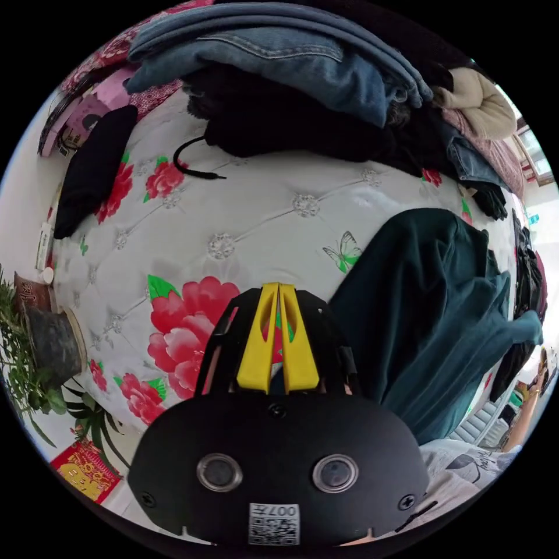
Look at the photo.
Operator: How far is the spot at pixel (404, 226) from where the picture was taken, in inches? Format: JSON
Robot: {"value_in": 6.6}
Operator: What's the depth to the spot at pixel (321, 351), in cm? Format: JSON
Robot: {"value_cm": 7.2}
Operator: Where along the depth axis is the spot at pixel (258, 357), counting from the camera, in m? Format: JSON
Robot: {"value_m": 0.069}
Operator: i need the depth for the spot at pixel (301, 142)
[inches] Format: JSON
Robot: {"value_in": 5.8}
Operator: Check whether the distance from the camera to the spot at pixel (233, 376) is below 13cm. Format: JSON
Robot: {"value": true}
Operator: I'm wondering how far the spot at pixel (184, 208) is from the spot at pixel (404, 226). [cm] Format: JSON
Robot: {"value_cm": 28.3}
